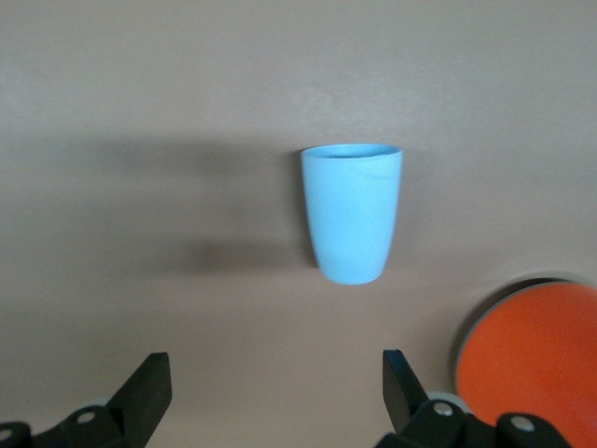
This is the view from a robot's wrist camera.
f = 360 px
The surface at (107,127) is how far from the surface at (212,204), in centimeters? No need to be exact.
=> 11cm.
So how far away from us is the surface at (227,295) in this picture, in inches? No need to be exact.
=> 13in.
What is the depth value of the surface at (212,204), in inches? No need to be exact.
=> 13in.
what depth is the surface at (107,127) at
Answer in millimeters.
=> 302mm.
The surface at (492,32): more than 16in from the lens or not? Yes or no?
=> No.
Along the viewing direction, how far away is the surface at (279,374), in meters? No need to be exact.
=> 0.37m.
